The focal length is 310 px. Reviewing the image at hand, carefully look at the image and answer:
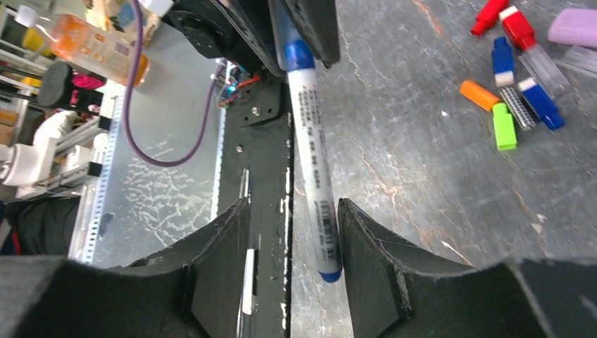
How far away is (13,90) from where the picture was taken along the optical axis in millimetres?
2584

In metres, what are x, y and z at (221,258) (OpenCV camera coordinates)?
(-0.022, 0.026, 0.090)

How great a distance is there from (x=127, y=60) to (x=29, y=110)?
9.815ft

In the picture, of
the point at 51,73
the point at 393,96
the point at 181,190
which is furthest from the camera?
the point at 51,73

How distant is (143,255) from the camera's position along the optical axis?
1.560 feet

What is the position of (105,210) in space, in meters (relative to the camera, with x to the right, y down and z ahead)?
(-0.375, 0.078, 0.591)

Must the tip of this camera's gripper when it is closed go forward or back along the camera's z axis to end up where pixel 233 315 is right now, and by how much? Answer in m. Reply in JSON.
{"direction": "back", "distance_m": 0.042}

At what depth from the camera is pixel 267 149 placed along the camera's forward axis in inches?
14.70

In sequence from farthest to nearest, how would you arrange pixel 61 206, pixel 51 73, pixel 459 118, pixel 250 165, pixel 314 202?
pixel 51 73, pixel 61 206, pixel 250 165, pixel 459 118, pixel 314 202

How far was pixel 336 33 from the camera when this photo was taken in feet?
0.39

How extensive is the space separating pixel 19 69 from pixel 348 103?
351.5cm

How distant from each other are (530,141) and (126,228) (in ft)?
1.88

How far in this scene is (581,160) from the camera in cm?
20.2

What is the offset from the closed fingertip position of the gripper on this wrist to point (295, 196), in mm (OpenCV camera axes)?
(0, 13, 185)

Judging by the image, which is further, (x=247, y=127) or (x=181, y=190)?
(x=181, y=190)

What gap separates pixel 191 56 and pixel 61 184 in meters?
0.46

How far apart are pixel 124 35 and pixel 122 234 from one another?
0.45 m

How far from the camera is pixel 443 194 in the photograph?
24.7cm

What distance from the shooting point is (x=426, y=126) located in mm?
269

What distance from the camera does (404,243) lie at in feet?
0.29

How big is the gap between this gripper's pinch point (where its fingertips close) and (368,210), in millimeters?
150

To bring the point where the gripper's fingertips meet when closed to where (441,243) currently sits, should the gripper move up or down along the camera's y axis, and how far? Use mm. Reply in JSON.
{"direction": "down", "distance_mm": 41}

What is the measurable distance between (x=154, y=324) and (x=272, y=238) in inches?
11.30

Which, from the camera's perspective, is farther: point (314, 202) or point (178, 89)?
point (178, 89)

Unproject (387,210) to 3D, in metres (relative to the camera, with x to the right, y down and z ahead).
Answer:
(0.081, 0.036, 0.271)

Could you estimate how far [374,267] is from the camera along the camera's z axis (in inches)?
3.06

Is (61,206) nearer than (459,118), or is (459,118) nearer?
(459,118)
